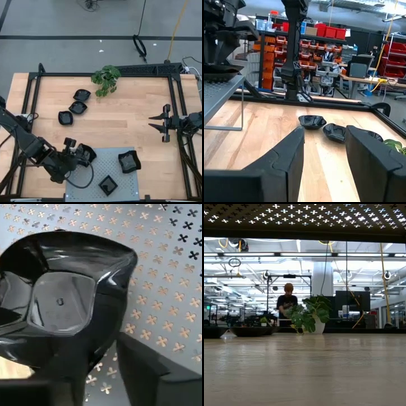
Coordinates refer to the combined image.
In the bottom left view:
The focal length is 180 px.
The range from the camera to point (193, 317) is 27.9 cm.
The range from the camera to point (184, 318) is 27.9 cm.
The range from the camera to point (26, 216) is 35.9 cm.
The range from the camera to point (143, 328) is 28.2 cm.
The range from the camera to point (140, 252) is 31.3 cm.
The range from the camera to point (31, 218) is 35.6 cm.
